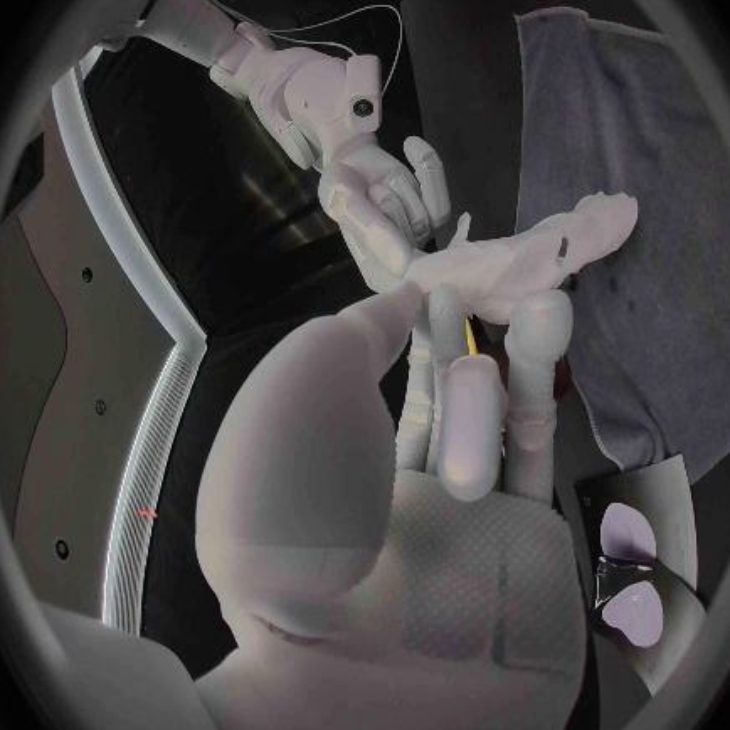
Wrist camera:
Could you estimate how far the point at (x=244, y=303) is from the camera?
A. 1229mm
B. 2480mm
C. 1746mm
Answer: A
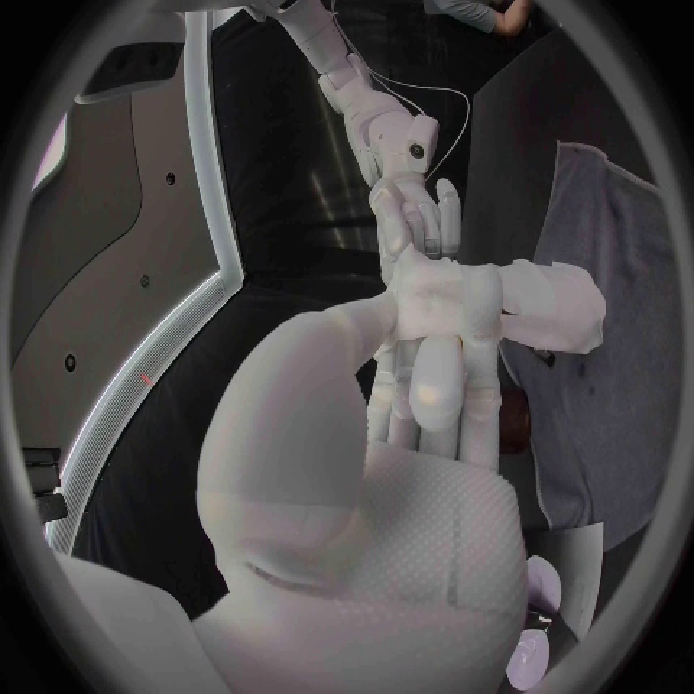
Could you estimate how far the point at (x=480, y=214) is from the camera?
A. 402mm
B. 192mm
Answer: A
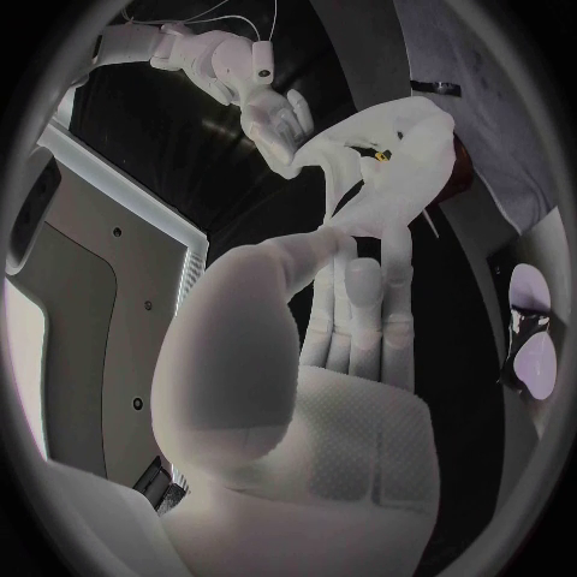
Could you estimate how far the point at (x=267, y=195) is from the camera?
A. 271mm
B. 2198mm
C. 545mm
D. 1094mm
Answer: D
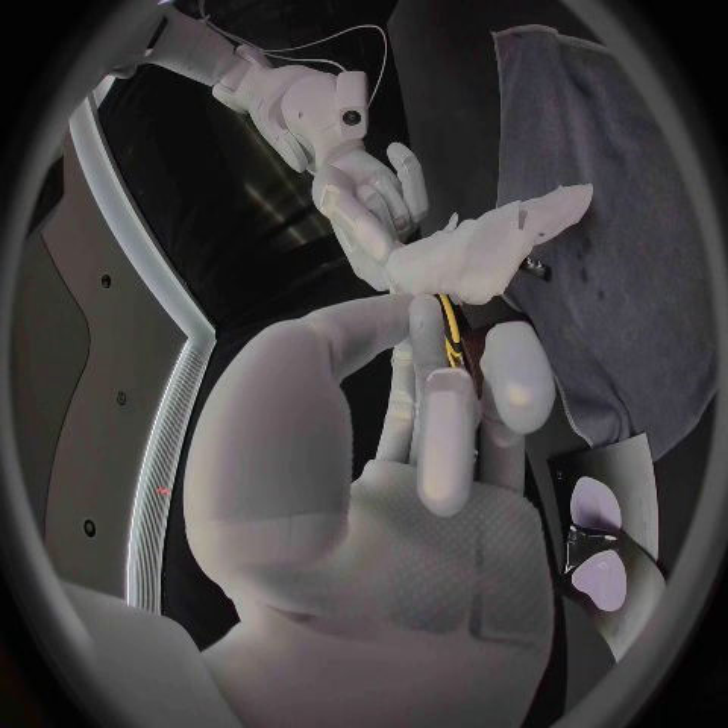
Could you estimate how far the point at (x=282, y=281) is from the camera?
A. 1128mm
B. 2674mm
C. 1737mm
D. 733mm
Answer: A
